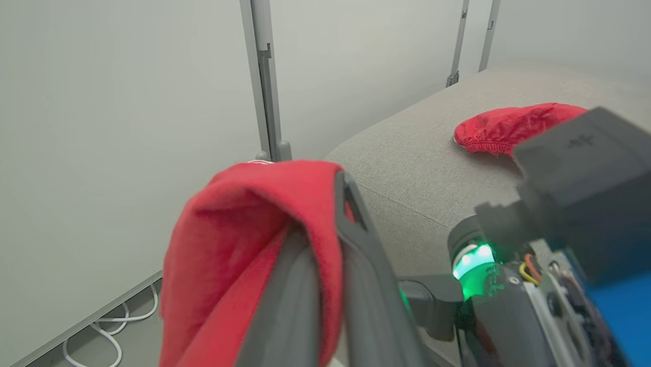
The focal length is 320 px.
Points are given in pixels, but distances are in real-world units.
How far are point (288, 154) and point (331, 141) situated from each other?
0.192 metres

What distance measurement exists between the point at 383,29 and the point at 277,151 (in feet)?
1.792

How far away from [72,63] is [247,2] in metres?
0.345

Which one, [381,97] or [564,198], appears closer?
[564,198]

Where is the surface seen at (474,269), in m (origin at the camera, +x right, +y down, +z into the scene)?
(0.072, 0.042, 0.154)

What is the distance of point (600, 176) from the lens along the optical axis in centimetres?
6.2

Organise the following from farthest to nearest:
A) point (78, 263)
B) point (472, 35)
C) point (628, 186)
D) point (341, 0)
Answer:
point (472, 35), point (341, 0), point (78, 263), point (628, 186)

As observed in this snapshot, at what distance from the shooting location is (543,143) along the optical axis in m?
0.080

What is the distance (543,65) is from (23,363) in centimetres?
160.1

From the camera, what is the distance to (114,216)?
0.618 m

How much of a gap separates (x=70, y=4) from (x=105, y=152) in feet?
0.778

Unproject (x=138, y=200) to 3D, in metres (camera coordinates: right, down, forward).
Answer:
(-0.367, 0.034, 0.642)

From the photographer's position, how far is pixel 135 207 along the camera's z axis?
0.643 metres

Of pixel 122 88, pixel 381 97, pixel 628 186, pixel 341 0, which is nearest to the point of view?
pixel 628 186

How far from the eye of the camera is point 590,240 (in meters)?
0.068

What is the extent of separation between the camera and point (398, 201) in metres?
0.495

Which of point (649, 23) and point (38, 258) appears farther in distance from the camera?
point (649, 23)

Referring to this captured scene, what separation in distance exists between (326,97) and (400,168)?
486 millimetres

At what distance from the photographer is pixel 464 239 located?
171mm

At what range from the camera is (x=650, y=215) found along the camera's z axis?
0.202 ft

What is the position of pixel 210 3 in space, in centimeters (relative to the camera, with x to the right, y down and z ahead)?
(-22.2, -34.8, 59.8)

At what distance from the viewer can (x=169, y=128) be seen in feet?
2.078

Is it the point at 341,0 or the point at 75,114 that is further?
the point at 341,0
